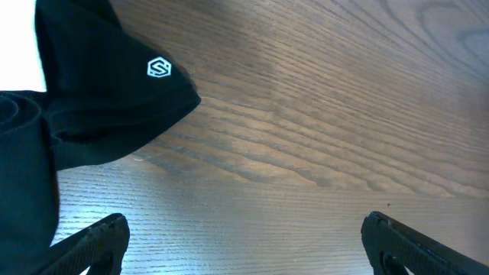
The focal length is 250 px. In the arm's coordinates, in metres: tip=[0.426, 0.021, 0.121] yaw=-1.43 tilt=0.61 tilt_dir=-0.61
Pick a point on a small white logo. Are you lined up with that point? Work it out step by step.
Small white logo: pixel (159, 67)
Going straight down, the gripper lands at: (179, 172)
Offset right in the picture ~ -0.018 m
Offset up in the picture ~ 0.084 m
Picture right, in the arm's axes = (cos(yaw), sin(yaw)) = (cos(-1.43), sin(-1.43)) = (0.140, -0.990)
Picture up, in the arm's axes = (-sin(yaw), cos(yaw)) = (0.990, 0.140)
Move = offset right * picture right + offset up * picture up = -0.018 * (0.140, -0.990) + 0.084 * (0.990, 0.140) = (0.081, 0.030) m
Goal = tip + move = (0.426, 0.021) + (0.081, 0.030) = (0.507, 0.051) m
Length of the move = sqrt(0.081**2 + 0.030**2) = 0.086 m
Lined up (within 0.02 m)? 0.086 >= 0.02, so no
